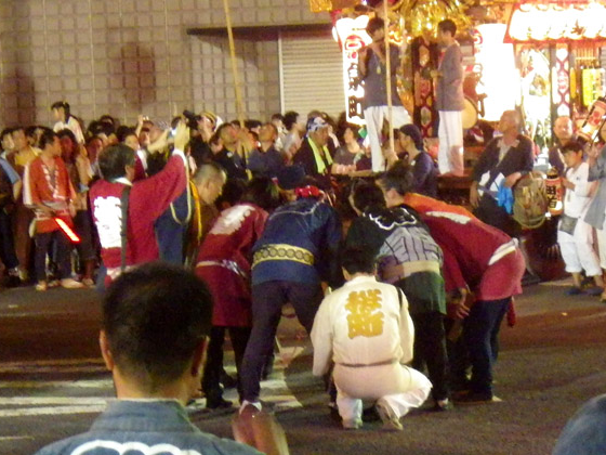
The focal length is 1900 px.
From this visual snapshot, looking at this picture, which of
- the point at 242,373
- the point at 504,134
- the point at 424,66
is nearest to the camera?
the point at 242,373

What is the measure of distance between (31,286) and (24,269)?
0.73m

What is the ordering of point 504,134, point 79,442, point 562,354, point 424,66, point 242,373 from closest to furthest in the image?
point 79,442, point 242,373, point 562,354, point 504,134, point 424,66

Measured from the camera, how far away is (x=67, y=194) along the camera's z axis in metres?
22.6

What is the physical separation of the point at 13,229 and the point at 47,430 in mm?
11896

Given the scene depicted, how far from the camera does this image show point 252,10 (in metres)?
32.4

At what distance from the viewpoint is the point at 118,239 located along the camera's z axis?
12.5 metres

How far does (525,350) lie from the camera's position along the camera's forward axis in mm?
15628

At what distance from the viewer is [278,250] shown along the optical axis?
12096 millimetres

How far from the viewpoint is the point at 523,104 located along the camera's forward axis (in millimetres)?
29066

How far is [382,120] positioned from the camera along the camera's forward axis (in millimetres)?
22114

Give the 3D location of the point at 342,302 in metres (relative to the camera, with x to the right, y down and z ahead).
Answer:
(0.24, 0.46, 11.61)

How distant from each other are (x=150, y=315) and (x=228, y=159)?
1781 cm

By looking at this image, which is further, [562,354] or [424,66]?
[424,66]

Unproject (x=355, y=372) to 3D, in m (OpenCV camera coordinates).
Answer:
(0.32, 0.89, 11.70)

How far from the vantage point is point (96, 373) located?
15.5m

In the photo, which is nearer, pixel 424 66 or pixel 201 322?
pixel 201 322

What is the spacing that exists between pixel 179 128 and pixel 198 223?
0.91 meters

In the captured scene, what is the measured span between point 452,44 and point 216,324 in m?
10.3

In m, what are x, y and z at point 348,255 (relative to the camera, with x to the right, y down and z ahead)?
(0.28, 0.17, 11.74)

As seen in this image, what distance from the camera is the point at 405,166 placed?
12989 mm

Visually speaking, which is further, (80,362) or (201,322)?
(80,362)

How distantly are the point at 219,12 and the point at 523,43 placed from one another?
251 inches
